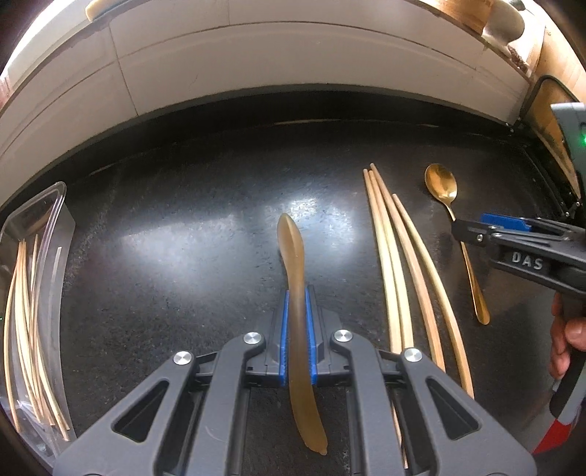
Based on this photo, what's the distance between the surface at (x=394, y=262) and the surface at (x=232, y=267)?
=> A string stretched from the surface at (x=394, y=262) to the surface at (x=232, y=267) would measure 111 millimeters.
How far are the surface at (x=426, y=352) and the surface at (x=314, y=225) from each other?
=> Between the surface at (x=426, y=352) and the surface at (x=314, y=225), the distance is 124 millimeters.
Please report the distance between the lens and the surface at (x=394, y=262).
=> The camera depth at the surface at (x=394, y=262) is 145 millimeters.
